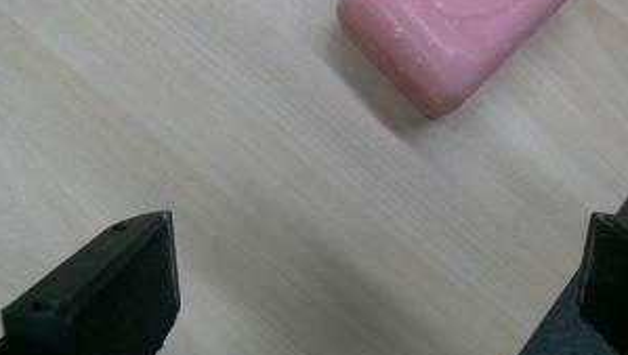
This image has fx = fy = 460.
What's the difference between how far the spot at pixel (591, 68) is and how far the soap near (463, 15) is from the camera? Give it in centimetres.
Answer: 3.3 cm.
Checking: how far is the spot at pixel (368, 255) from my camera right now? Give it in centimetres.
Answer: 15.9 cm.
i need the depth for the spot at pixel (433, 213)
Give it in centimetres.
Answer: 16.3 cm.
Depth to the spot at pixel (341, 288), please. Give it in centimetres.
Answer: 15.7 cm.
